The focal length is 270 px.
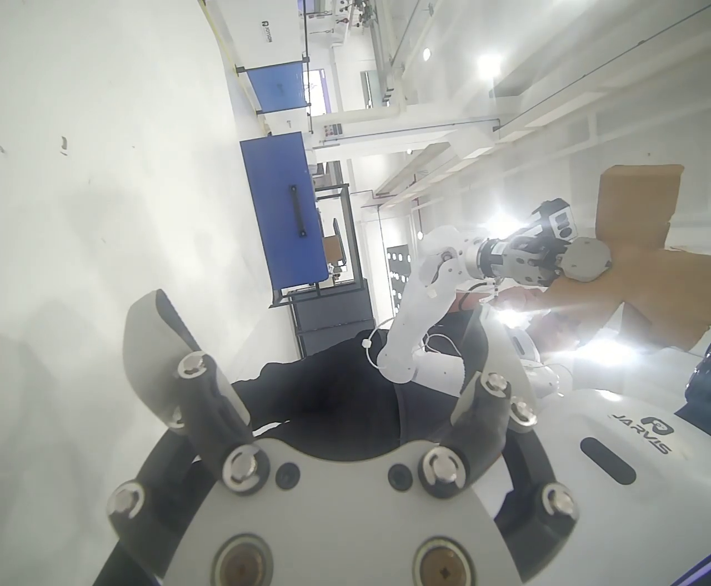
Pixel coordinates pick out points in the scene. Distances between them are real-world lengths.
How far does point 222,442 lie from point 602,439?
1.513 feet

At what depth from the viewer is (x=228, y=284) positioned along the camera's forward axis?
1.212 ft

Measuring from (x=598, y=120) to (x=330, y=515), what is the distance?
6054 mm

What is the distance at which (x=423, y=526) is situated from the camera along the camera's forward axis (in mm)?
49

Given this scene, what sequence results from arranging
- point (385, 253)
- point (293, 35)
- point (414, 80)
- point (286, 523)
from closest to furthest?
point (286, 523) → point (293, 35) → point (414, 80) → point (385, 253)

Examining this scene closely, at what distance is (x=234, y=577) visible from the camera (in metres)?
0.044

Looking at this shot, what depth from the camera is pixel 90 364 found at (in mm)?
133

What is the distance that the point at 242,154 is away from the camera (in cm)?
65.6

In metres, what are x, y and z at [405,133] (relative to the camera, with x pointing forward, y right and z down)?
(5.535, 1.281, -3.382)

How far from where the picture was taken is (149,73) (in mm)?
245

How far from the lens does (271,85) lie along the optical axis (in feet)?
13.371

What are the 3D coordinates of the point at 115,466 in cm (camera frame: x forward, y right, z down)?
(13.2, -12.4, 9.3)

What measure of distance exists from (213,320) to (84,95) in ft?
0.703

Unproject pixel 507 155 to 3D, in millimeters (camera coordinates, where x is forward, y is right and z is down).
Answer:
(5380, 3386, -2881)

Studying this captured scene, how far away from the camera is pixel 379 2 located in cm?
476.5

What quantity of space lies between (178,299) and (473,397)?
244 millimetres

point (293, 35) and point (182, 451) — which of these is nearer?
point (182, 451)

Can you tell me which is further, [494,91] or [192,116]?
[494,91]

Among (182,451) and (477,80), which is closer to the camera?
(182,451)

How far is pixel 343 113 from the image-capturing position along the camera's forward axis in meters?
5.539

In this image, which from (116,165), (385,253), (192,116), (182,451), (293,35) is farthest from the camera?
(385,253)

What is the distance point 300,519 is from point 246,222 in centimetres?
54.9

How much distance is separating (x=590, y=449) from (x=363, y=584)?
0.443m
